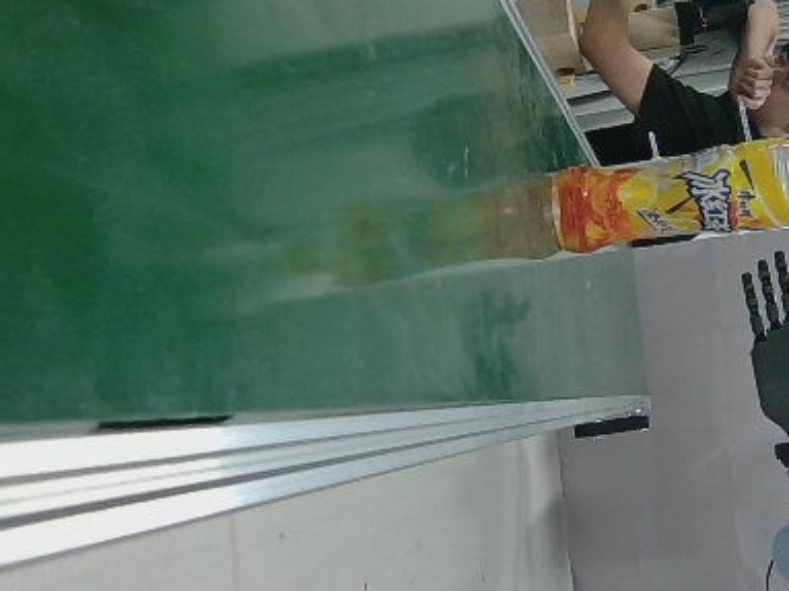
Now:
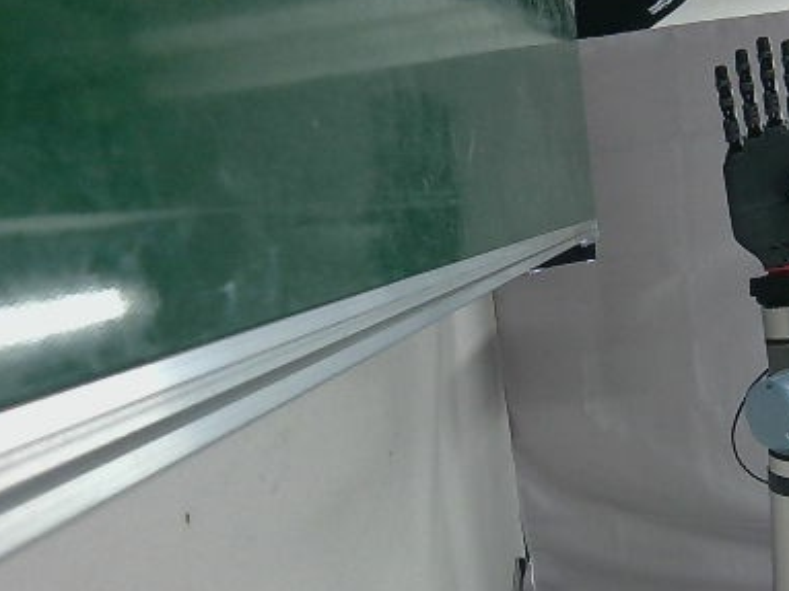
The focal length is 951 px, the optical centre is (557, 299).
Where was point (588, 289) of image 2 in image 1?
[642, 459]
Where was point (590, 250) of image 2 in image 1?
[644, 420]
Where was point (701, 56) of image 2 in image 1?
[735, 263]
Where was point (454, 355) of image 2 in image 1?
[529, 508]
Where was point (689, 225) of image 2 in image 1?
[728, 403]
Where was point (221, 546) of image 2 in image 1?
out of view
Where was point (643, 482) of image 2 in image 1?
out of view
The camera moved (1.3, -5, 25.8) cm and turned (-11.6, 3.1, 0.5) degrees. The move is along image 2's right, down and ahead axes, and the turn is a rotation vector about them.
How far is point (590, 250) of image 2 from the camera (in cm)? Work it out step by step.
Same point in image 1: (644, 420)
Lens distortion: small
Without the rotation = (644, 420) rotated by (11.6, -3.1, -0.5) degrees = (592, 226)
Parallax in y = 226 - 250 = -24 px
Pixels from centre = 226 - 299 = -73 px
Depth = (focal length * move down - pixels from centre * move ahead) / parallax = (951 * (-5) - (-73) * 25.8) / (-24) = (-4755 - (-1883.4)) / (-24) = -2871.6 / (-24) = 119.6 cm
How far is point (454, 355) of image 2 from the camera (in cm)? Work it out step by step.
Same point in image 1: (529, 508)
Lens distortion: small
Without the rotation = (529, 508) rotated by (11.6, -3.1, -0.5) degrees = (479, 313)
Parallax in y = 313 - 355 = -42 px
Pixels from centre = 313 - 299 = 14 px
Depth = (focal length * move down - pixels from centre * move ahead) / parallax = (951 * (-5) - 14 * 25.8) / (-42) = (-4755 - 361.2) / (-42) = -5116.2 / (-42) = 121.8 cm
